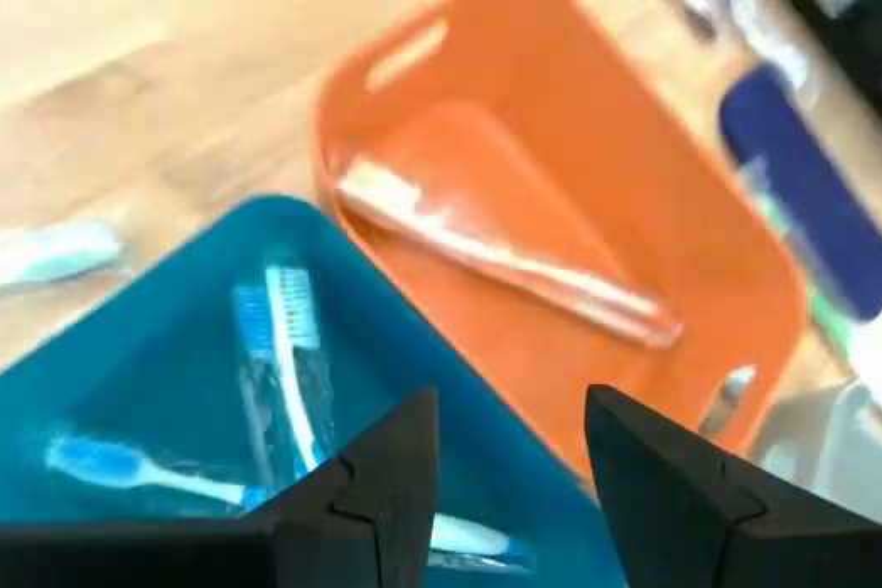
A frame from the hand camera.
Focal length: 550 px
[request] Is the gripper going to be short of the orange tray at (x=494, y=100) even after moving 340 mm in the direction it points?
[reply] No.
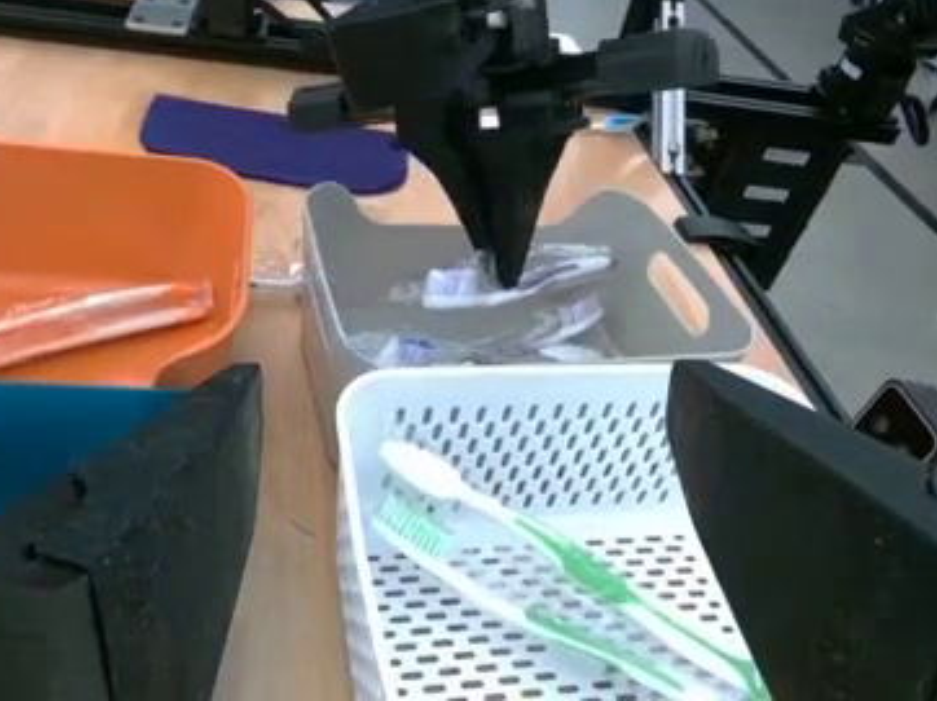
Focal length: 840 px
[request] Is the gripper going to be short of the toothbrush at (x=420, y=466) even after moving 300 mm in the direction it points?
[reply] No.
